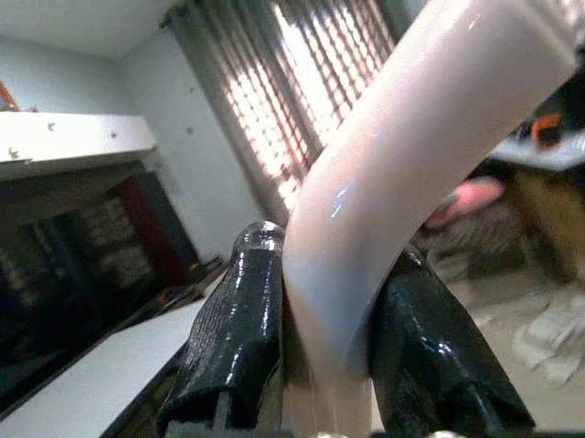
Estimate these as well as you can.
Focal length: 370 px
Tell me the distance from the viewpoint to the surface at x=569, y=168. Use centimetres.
I'd estimate 86.8 centimetres.
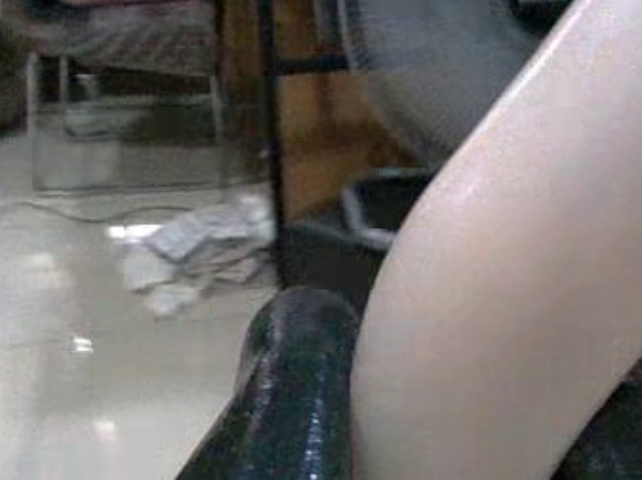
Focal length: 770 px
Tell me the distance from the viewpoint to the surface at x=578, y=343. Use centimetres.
I'd estimate 6.0 centimetres.
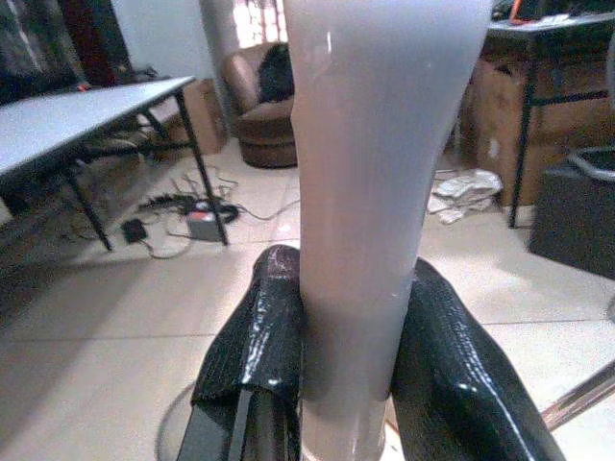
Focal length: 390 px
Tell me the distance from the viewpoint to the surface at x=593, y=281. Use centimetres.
I'd estimate 109.6 centimetres.
